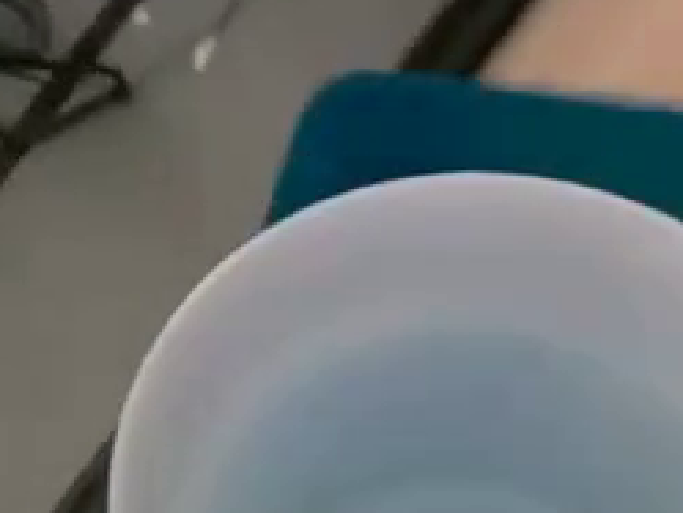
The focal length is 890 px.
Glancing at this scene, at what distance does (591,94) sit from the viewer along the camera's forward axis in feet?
1.01

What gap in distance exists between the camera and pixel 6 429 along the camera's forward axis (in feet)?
4.63

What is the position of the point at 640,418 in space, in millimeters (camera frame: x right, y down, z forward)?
(25, 14, 75)

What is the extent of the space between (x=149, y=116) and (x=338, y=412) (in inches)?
58.19

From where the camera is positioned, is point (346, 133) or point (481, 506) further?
point (346, 133)

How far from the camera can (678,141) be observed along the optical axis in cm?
23.8

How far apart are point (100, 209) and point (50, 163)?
15.5 cm

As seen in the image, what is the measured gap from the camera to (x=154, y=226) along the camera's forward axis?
1.42 meters

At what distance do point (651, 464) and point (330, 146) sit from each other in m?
0.20

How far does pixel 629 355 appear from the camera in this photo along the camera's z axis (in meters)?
0.07

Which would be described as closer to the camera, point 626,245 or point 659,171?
point 626,245

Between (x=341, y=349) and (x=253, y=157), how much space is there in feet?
4.37

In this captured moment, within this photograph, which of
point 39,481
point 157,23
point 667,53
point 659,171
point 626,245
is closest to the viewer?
point 626,245

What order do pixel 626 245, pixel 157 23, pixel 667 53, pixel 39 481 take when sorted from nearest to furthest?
pixel 626 245 < pixel 667 53 < pixel 39 481 < pixel 157 23

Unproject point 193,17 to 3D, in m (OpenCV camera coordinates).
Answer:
(-0.251, -0.402, 1.530)

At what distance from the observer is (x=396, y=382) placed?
7.9cm

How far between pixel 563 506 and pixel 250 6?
4.859 feet

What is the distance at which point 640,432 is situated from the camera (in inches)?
2.95

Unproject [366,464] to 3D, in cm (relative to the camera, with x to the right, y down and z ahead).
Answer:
(0.2, 1.9, 8.2)

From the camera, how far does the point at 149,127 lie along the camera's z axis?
1.49 metres

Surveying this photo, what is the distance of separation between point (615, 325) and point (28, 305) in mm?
1502

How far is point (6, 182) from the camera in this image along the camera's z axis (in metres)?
1.58

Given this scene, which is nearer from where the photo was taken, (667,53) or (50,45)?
(667,53)
